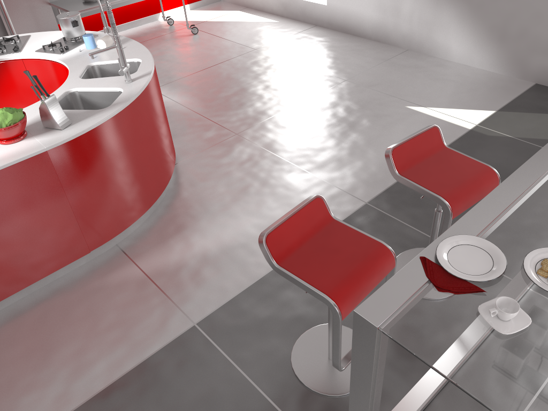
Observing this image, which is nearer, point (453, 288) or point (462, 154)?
point (453, 288)

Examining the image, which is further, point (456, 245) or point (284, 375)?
point (284, 375)

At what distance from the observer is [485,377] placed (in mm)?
1221

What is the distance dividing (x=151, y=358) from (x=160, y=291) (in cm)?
47

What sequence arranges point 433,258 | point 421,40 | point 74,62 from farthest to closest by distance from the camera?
point 421,40 → point 74,62 → point 433,258

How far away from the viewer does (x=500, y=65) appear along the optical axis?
4879 mm

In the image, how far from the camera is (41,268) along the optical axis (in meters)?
2.88

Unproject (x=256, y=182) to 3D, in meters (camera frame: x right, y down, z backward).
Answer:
(-0.14, -0.18, -3.71)

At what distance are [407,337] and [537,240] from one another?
2.06 ft

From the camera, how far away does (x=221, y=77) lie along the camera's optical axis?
537 centimetres

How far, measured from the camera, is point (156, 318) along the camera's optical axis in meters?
2.72

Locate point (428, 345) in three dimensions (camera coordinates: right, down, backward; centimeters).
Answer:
(43, 39, -131)

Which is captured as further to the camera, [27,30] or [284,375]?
[27,30]

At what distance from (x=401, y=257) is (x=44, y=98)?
230 cm

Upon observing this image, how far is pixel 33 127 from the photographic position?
9.14 feet

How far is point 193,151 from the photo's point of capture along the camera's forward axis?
415 cm

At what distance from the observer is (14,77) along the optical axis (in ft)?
12.7

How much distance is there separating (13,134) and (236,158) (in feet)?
5.88

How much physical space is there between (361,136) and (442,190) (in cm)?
195

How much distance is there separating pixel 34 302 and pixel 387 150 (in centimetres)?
226

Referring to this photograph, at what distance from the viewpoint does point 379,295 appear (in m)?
1.46

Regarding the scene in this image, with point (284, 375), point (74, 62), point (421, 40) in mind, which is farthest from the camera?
point (421, 40)

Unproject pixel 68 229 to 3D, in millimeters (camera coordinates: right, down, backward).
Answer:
(-1253, 145, -2891)
